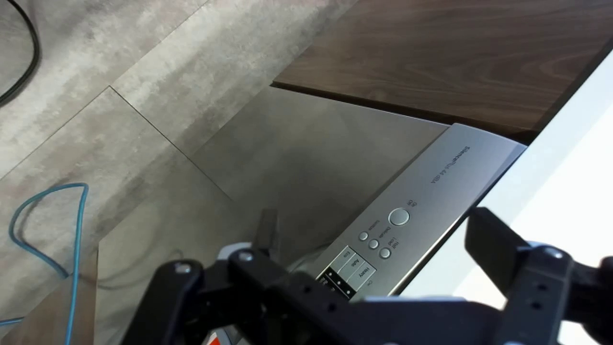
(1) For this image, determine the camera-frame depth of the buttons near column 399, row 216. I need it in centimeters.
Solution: The estimated depth of the buttons near column 399, row 216 from the camera is 37.7 cm.
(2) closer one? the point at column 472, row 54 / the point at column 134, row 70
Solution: In the comparison between the point at column 472, row 54 and the point at column 134, row 70, the closer to the camera is the point at column 472, row 54.
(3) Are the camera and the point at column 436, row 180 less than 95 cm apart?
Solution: Yep.
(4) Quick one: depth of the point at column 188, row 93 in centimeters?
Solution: The camera is separated from the point at column 188, row 93 by 90.6 cm.
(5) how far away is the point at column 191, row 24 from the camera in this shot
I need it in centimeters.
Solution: Measured from the camera, the point at column 191, row 24 is 86.4 cm away.
